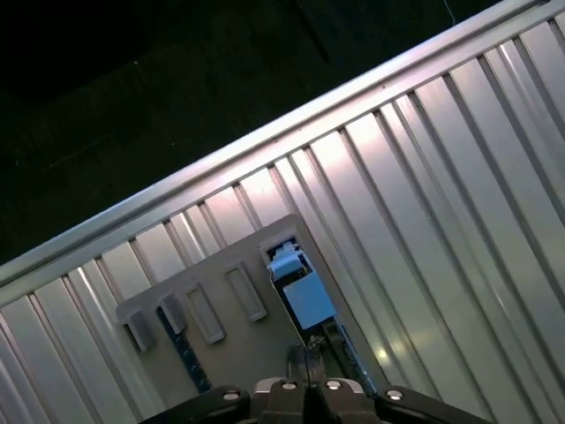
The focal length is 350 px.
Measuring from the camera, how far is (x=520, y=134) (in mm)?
350

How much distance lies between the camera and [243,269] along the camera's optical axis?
335 mm

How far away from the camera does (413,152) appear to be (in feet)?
1.15

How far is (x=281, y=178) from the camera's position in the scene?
354mm

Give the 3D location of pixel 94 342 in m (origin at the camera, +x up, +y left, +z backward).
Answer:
(-0.127, 0.190, -0.351)

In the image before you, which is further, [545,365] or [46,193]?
[46,193]

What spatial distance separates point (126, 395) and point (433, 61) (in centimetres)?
45.9

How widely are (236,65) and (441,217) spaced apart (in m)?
1.01

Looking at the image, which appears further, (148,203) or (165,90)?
(165,90)

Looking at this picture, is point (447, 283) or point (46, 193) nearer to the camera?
point (447, 283)

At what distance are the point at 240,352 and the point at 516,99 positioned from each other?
37.7 centimetres

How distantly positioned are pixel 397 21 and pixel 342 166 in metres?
1.06

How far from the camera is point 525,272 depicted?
35.1cm

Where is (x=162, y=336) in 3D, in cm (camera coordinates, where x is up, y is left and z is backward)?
(-11.8, 11.7, -34.5)

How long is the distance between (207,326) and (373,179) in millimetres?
217

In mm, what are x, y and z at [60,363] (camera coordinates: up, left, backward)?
(-149, 225, -352)

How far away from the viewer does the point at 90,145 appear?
1.17 meters

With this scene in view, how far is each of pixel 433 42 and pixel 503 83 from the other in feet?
0.27

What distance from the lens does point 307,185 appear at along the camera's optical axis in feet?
1.15

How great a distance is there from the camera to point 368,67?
3.804 feet

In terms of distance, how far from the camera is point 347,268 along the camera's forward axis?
0.35 meters
